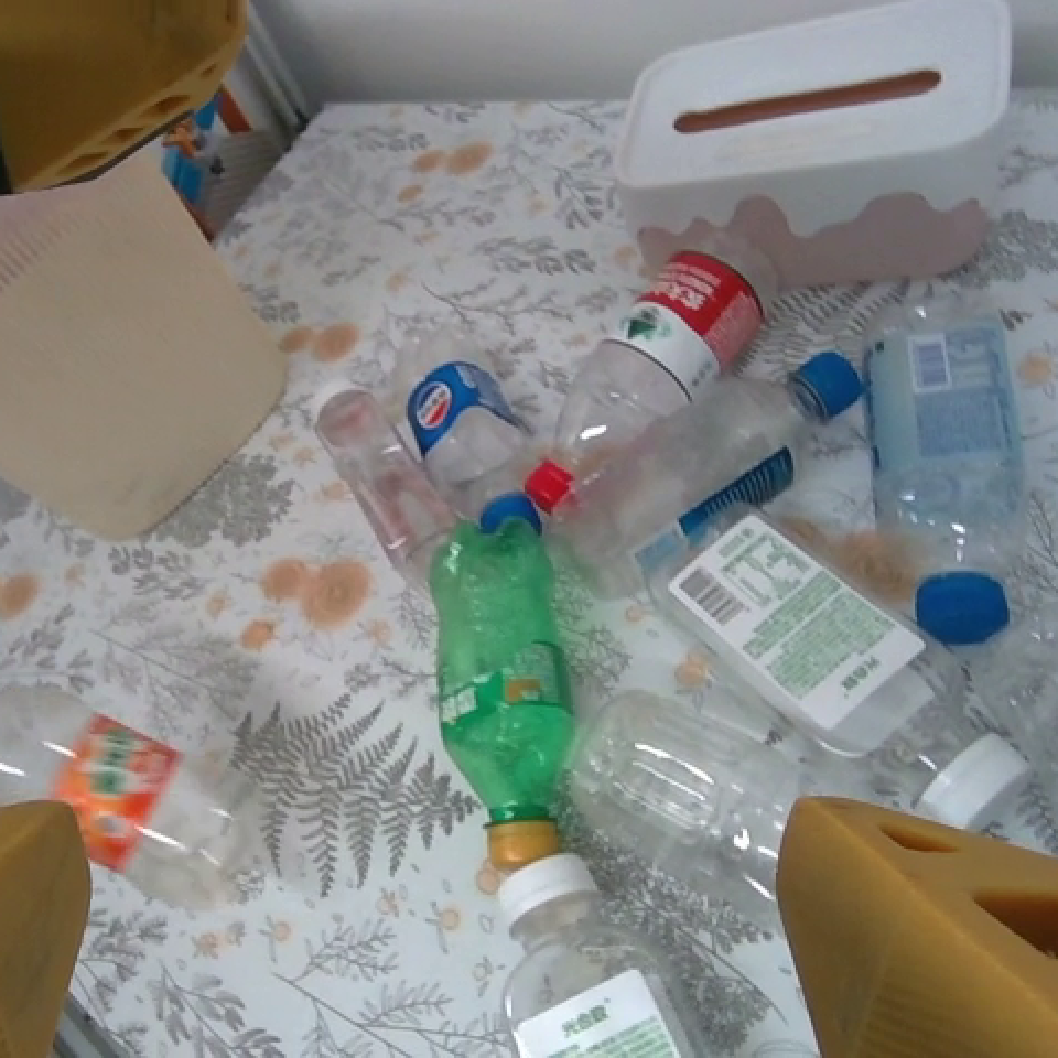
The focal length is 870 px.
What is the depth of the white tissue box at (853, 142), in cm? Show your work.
Real size ≈ 18.8 cm
Opposite edges: (615, 160), (1001, 132)
Size in the image = √((1001 - 615)² + (160 - 132)²) = 387 px
Distance = focal length · real size / size in the image = 870 · 18.8 / 387 = 42.3 cm
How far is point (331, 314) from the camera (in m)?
0.68
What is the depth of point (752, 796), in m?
0.32
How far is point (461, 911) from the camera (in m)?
0.39
